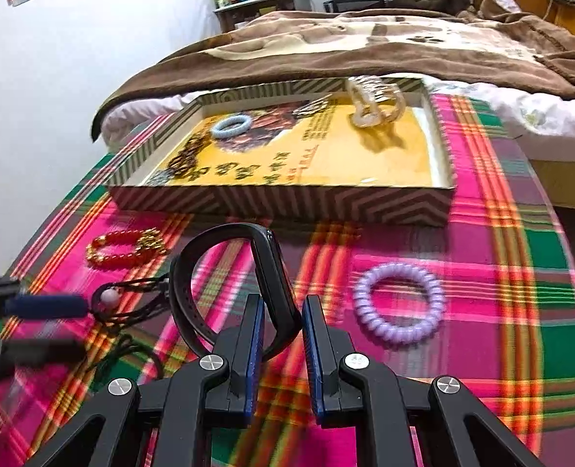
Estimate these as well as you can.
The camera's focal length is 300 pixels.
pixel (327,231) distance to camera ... 21.3 centimetres
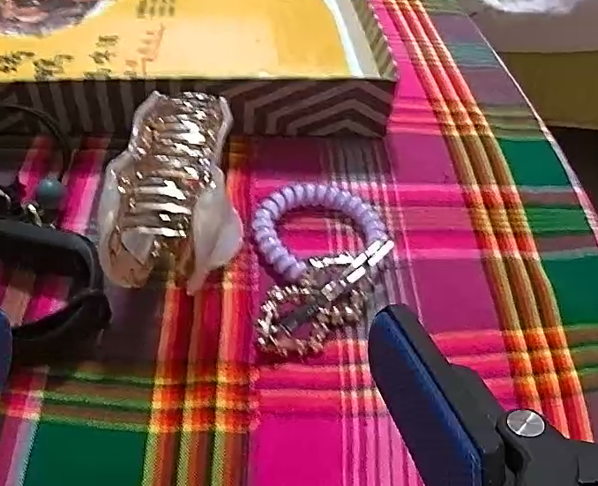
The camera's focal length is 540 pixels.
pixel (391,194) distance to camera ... 24.0 centimetres
